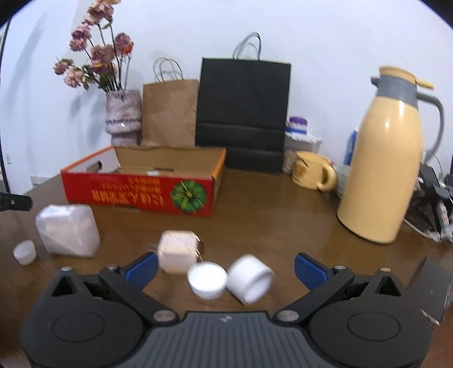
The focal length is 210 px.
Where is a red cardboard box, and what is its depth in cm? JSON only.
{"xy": [138, 192], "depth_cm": 33.9}
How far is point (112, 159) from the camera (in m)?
0.520
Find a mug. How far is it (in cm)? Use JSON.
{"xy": [312, 169], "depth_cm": 49.3}
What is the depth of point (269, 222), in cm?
35.6
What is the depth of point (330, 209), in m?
0.416
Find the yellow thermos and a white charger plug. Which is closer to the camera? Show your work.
Yellow thermos: pixel (385, 158), depth ≈ 26.0 cm
White charger plug: pixel (178, 250), depth ≈ 22.5 cm
Depths: 22.5 < 26.0
Closer: white charger plug
